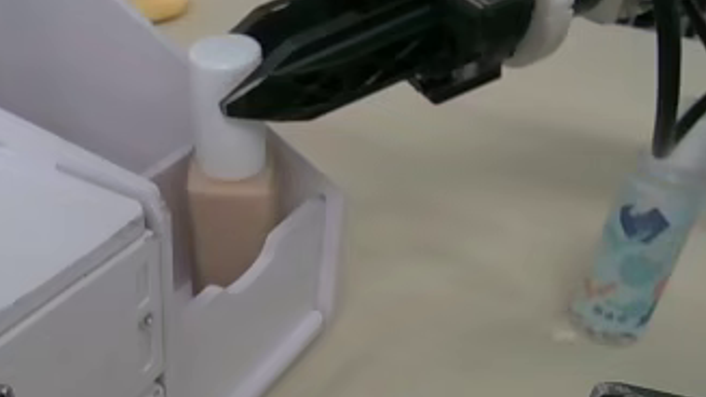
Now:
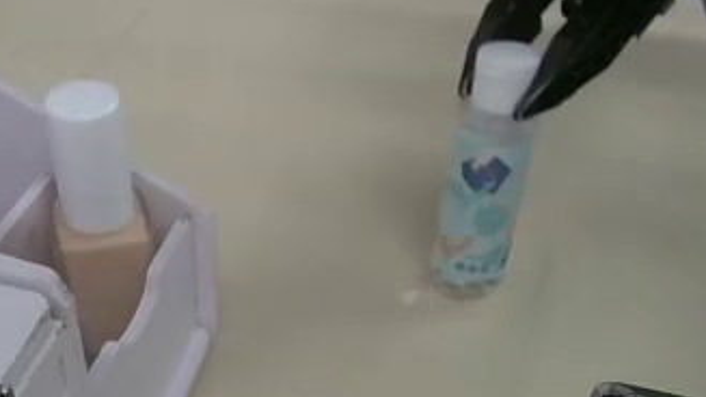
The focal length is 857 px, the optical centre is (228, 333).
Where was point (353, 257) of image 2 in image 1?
[490, 282]
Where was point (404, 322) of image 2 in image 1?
[524, 350]
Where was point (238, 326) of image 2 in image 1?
[357, 320]
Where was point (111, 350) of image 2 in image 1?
[212, 292]
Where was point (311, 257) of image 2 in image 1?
[449, 274]
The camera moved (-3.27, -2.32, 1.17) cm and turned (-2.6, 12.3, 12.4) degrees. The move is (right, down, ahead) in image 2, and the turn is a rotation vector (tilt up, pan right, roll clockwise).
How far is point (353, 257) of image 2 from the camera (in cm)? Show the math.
Match in image 1: (490, 282)
Lens distortion: small
With the camera's turn undone = (490, 282) rotated by (2.6, -12.3, -12.4) degrees = (280, 212)
Disparity in x = 280 - 353 = -73 px
Pixels from centre = 280 - 228 = 52 px
Depth = (focal length · move right - pixels from centre · move ahead) / disparity = (857 · (-3.27) - 52 · 1.17) / (-73) = (-2802.39 - 60.84) / (-73) = -2863.23 / (-73) = 39.2 cm
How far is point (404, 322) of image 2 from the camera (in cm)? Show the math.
Match in image 1: (524, 350)
Lens distortion: small
With the camera's turn undone = (524, 350) rotated by (2.6, -12.3, -12.4) degrees = (324, 270)
Disparity in x = 324 - 404 = -80 px
Pixels from centre = 324 - 228 = 96 px
Depth = (focal length · move right - pixels from centre · move ahead) / disparity = (857 · (-3.27) - 96 · 1.17) / (-80) = (-2802.39 - 112.32) / (-80) = -2914.71 / (-80) = 36.4 cm
